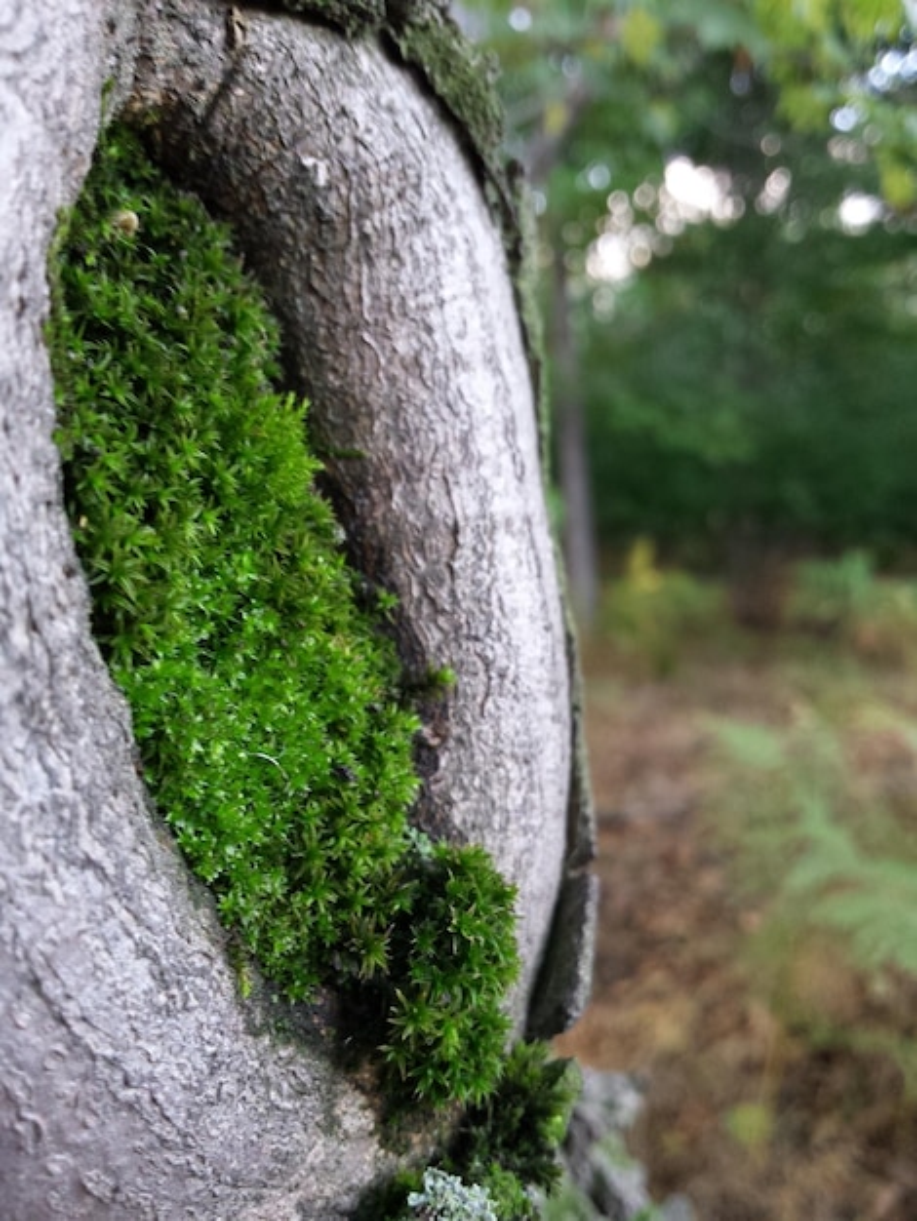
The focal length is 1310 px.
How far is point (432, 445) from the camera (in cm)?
25.9
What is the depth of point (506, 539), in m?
0.264
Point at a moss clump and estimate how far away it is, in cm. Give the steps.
Location: (254, 638)
Edge pixels: (98, 155), (434, 1099)
Size in pixels = sqrt((434 - 98)**2 + (1099 - 155)**2) = 1002 px
Actual size ~ 19.0 cm
Depth = focal length * actual size / size in pixels = 1310 * 19.0 / 1002 = 24.8 cm
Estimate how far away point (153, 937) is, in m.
0.237
